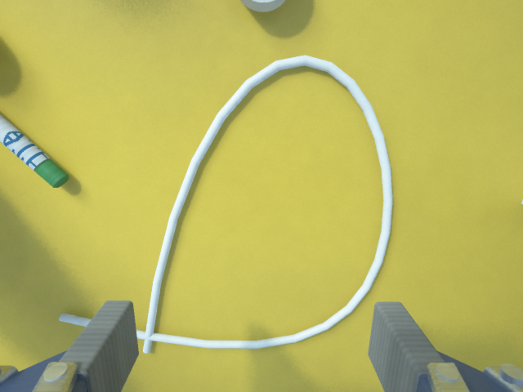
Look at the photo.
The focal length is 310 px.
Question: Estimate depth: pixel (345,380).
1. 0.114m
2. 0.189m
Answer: 2

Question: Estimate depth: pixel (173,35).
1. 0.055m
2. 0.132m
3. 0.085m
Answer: 2

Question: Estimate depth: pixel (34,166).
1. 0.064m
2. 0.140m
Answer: 2

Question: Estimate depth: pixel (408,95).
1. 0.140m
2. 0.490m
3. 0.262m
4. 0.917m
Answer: 1

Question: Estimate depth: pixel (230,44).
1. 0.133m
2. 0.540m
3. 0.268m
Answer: 1

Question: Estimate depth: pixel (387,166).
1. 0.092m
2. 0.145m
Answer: 2

